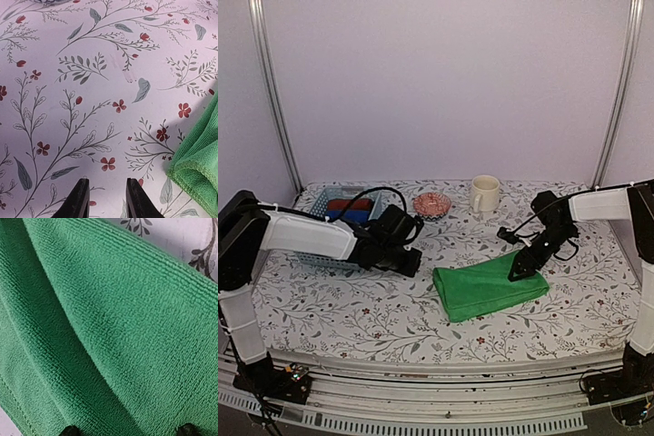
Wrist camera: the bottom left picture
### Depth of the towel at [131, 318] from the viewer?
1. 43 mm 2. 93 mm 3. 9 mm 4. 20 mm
2.

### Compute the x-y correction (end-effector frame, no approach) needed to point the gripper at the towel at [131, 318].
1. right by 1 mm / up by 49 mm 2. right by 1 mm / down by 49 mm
1.

